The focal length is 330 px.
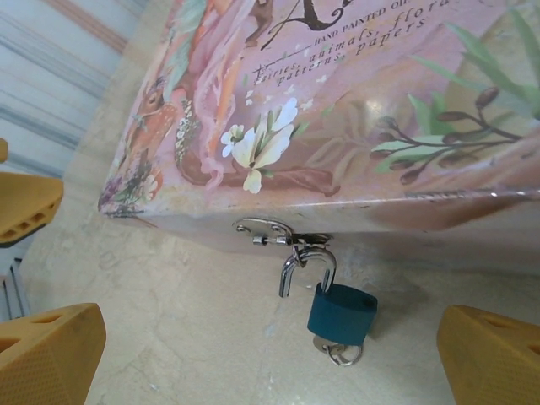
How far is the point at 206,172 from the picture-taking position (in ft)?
0.397

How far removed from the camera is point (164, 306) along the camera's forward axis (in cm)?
25.6

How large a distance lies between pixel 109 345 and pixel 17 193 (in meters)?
0.148

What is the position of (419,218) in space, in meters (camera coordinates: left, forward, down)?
(-0.033, 0.072, 0.004)

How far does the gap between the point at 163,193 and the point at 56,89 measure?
64.5 centimetres

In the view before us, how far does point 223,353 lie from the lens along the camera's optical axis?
0.200m

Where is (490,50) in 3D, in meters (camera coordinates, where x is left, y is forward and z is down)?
(-0.044, 0.065, -0.030)

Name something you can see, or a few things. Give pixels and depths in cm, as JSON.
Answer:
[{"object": "key", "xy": [339, 351], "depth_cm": 15.2}, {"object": "pink tin", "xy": [337, 110], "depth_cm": 8.8}, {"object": "small metal hasp", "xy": [262, 229], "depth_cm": 10.8}, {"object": "padlock", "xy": [342, 315], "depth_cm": 12.8}]

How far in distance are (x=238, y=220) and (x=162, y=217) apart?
44 mm

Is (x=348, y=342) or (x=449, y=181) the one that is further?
(x=348, y=342)

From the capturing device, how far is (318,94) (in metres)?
0.095

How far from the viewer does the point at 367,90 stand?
8.3 centimetres

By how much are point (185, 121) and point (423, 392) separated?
147mm

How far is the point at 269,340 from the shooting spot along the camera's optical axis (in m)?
0.180

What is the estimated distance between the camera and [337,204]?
0.253 ft

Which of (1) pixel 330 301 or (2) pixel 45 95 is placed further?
(2) pixel 45 95

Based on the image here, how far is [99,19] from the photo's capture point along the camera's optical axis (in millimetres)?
652

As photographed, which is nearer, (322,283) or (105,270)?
(322,283)
